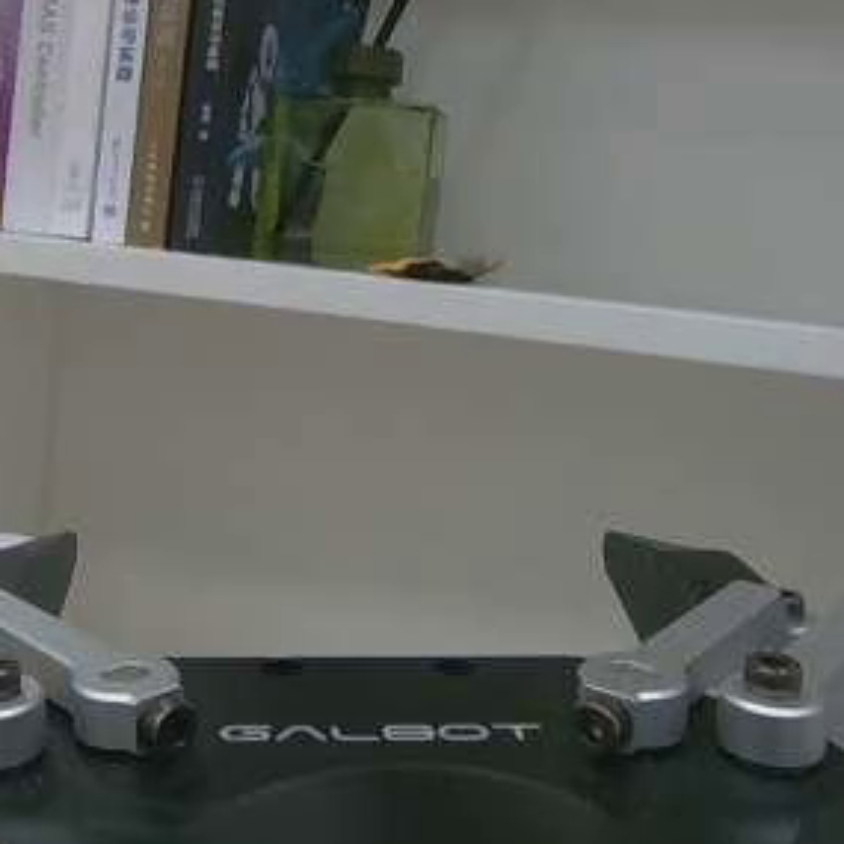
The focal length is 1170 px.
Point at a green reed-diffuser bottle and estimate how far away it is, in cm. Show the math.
Location: (353, 155)
Endpoints: (268, 146), (439, 165)
Span in pixels = √((439 - 268)² + (165 - 146)²) = 172 px
Real span ≈ 9.0 cm
Distance from the camera = focal length · real span / span in pixels = 1170 · 9.0 / 172 = 61.2 cm
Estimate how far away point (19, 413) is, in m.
0.73
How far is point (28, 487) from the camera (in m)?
0.75
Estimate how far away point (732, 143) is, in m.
0.67
